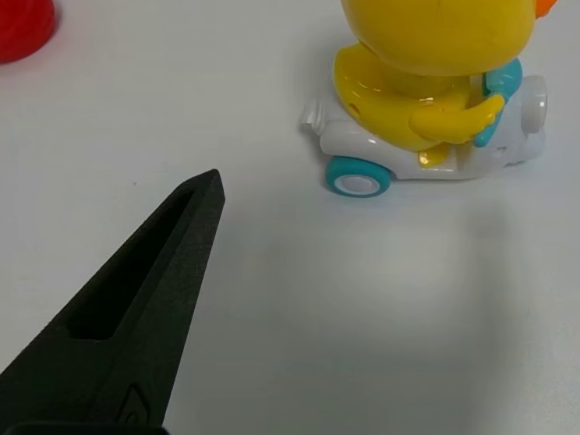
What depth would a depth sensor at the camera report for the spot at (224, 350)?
Approximately 7 inches.

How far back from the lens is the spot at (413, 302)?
About 7 inches from the camera.

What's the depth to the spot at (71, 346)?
I'd say 3 inches.

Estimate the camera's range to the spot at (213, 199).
Roughly 5 inches from the viewpoint.

